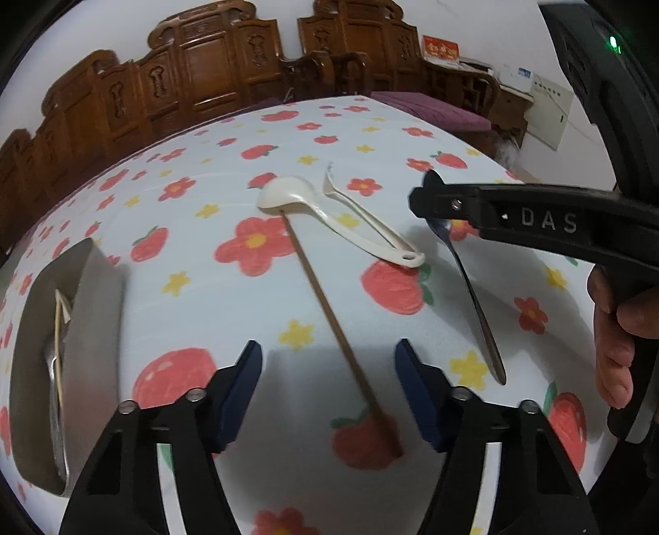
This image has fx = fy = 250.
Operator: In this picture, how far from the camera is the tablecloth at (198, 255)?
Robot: 19.6 cm
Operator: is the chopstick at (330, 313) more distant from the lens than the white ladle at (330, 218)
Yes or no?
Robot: No
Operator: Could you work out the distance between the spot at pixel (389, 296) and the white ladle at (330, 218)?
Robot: 8.5 cm
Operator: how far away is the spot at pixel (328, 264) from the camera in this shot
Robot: 18.4 cm
